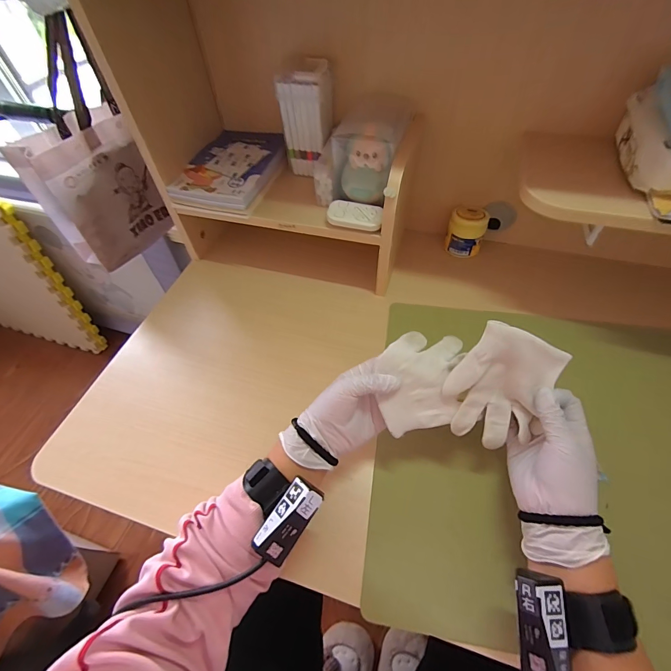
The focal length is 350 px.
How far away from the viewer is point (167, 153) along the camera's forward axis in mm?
523

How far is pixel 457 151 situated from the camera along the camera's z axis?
53.4 centimetres

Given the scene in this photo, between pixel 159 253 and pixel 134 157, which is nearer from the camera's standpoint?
pixel 134 157

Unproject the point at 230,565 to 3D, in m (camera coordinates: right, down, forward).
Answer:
(-0.091, 0.200, 0.302)

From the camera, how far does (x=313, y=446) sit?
1.158 ft

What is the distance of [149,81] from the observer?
1.532 feet

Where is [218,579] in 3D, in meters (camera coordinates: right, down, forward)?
(-0.100, 0.207, 0.295)

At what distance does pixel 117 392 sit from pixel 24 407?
1148 mm

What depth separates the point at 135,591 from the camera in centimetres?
29.6

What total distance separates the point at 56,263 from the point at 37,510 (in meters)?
0.781

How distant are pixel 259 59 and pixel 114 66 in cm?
20.6

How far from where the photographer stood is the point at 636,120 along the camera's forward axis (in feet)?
1.299

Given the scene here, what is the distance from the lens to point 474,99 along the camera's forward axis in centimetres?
47.7

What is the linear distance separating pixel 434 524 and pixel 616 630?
156mm

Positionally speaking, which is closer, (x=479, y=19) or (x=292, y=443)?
(x=292, y=443)

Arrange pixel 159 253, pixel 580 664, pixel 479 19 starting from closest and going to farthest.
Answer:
1. pixel 580 664
2. pixel 479 19
3. pixel 159 253

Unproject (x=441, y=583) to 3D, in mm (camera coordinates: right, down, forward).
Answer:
(105, 245, 344)

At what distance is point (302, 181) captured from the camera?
0.605 meters

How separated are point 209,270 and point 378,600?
1.723 ft

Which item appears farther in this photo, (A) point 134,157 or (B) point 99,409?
(A) point 134,157

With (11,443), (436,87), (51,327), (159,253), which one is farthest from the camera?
(51,327)

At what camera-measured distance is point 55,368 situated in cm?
137.1

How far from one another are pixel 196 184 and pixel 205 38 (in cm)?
21.2
